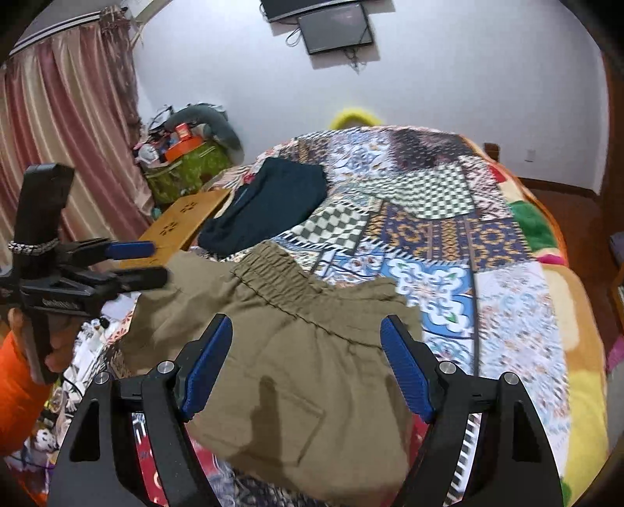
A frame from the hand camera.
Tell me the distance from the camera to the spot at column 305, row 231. About 369 millimeters.
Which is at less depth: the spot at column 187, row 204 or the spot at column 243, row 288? The spot at column 243, row 288 is nearer.
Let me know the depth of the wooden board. Around 778 millimeters.
